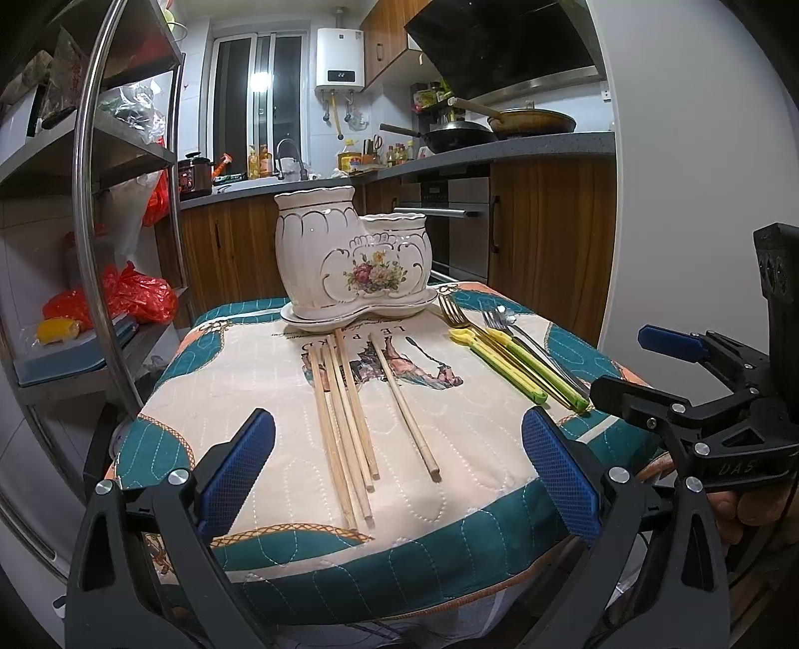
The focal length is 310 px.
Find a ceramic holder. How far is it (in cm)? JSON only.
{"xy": [352, 259], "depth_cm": 29.8}
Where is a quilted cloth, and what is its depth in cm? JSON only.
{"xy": [250, 379], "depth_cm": 24.1}
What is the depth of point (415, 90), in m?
1.654
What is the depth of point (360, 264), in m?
0.307
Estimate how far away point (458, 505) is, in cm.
13.2
